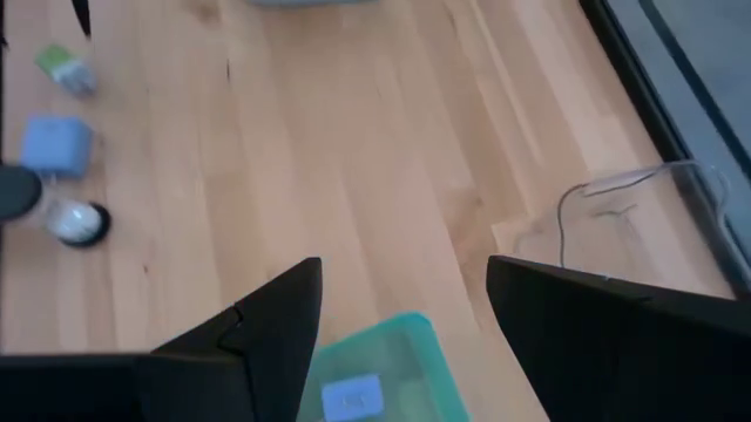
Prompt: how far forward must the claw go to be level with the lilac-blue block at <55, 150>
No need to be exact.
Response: 10 inches

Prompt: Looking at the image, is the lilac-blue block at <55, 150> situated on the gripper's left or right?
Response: left

